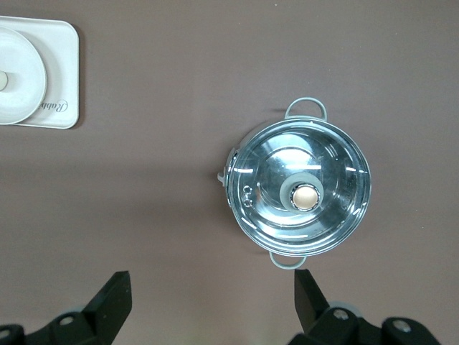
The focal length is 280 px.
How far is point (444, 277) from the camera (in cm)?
61.7
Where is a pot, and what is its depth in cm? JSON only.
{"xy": [295, 177], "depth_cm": 43.5}
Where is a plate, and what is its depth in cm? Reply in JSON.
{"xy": [21, 62], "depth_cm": 58.8}
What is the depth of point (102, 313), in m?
0.117
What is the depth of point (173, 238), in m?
0.635
